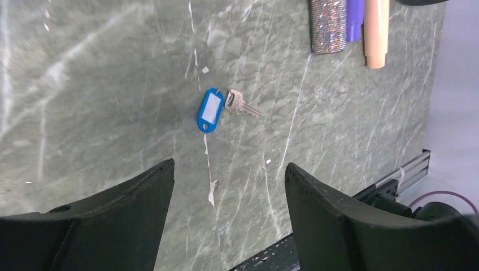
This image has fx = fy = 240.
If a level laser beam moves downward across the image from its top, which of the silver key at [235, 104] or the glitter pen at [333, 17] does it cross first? the glitter pen
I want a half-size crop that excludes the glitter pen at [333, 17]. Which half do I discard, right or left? right
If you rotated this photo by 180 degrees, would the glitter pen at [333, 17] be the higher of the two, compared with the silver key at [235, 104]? no
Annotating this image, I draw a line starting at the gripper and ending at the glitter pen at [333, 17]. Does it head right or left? right
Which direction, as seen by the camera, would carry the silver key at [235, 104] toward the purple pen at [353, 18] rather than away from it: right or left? right
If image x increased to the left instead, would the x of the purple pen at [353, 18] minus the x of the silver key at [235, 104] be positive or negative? negative
